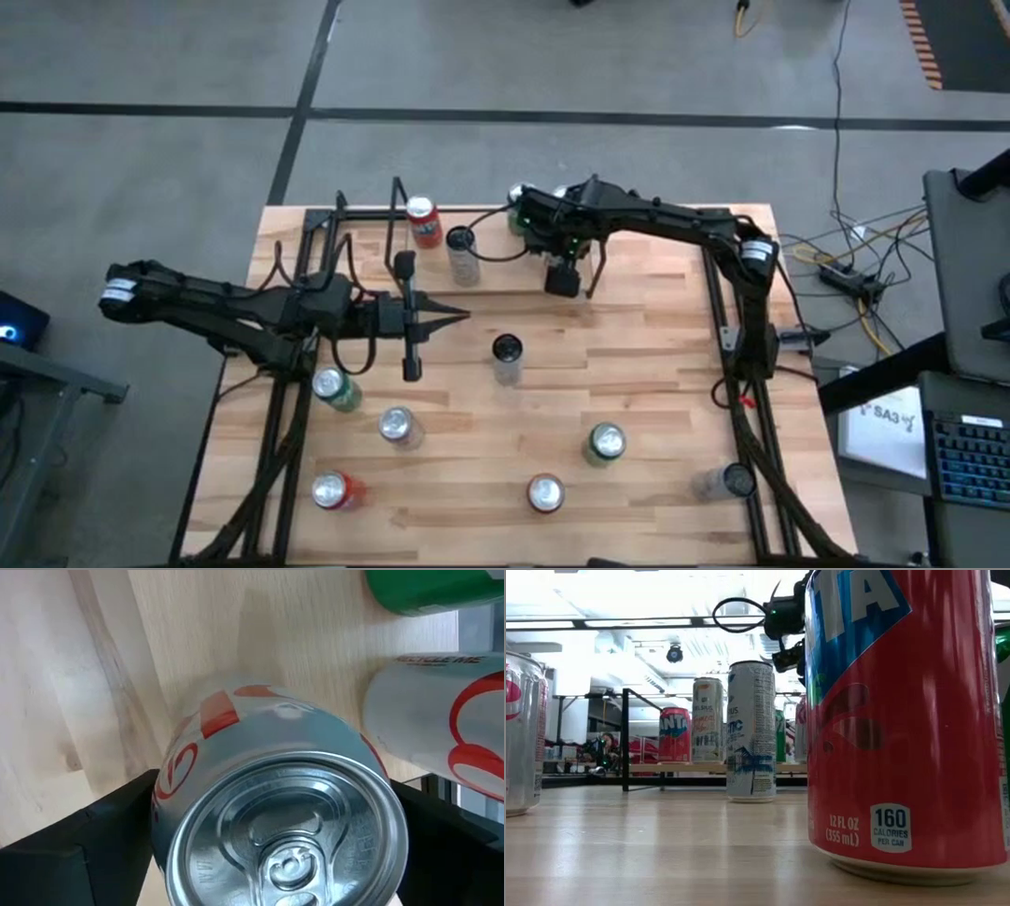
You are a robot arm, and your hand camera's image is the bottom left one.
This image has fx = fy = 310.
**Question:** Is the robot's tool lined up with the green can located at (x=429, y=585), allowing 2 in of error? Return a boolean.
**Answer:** False

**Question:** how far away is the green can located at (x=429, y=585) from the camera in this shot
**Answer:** Approximately 5.5 in

